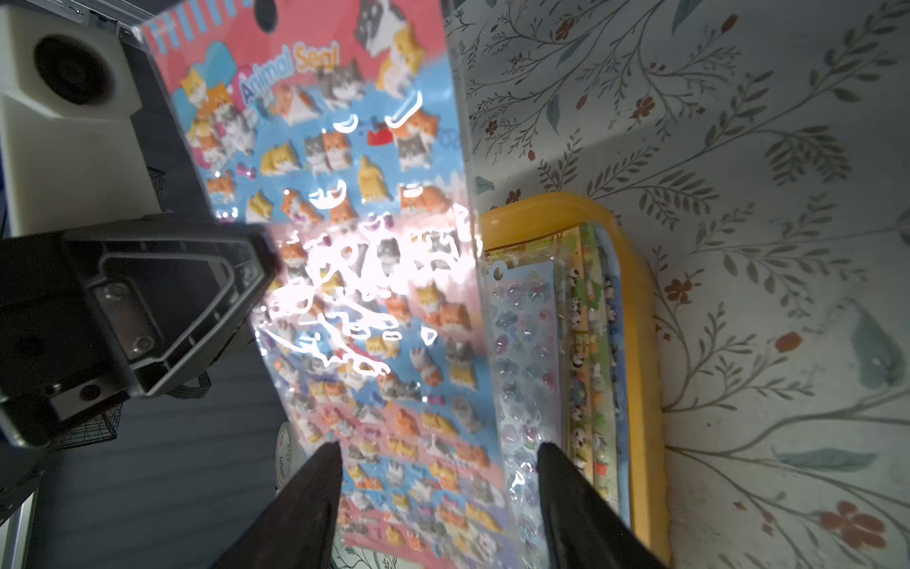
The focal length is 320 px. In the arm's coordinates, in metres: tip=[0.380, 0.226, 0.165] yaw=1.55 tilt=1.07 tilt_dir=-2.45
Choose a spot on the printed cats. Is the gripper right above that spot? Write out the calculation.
Printed cats: at (344, 197)
Spot straight below the gripper: (442, 461)
Offset right in the image ≈ -0.011 m
Offset up in the image ≈ 0.074 m
Image right, in the arm's axes = (cos(yaw), sin(yaw)) = (cos(1.55), sin(1.55)) = (0.021, 1.000)
Image up, in the arm's axes = (-sin(yaw), cos(yaw)) = (-1.000, 0.021)
Move = offset right × image right + offset up × image up = -0.011 × (0.021, 1.000) + 0.074 × (-1.000, 0.021) = (-0.074, -0.009) m
New position = tip + move = (0.380, 0.226) + (-0.074, -0.009) = (0.306, 0.217) m
Distance to move = √((-0.074)² + (-0.009)²) = 0.075 m
Lined up (within 0.02 m)? 0.075 ≥ 0.02, so no
